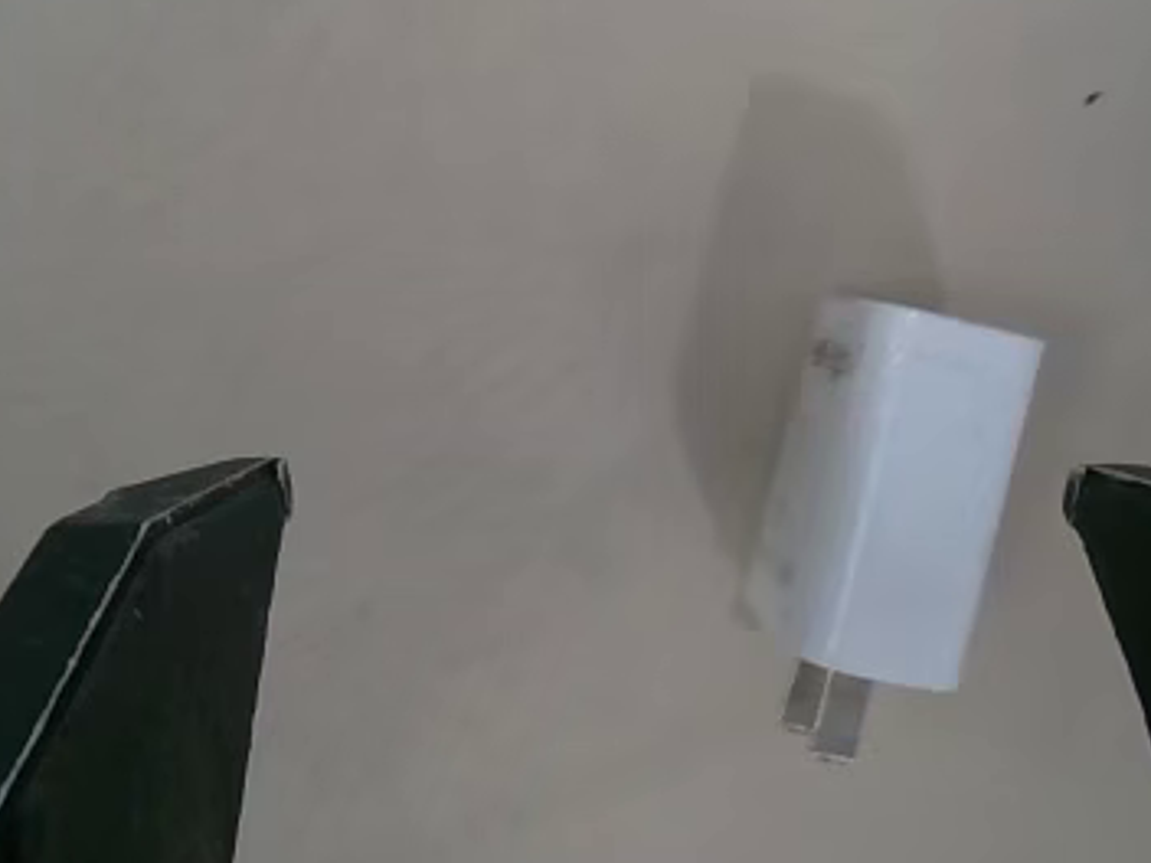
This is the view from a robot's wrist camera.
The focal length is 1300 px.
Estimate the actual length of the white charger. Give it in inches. 2.5
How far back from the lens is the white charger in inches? 6.7
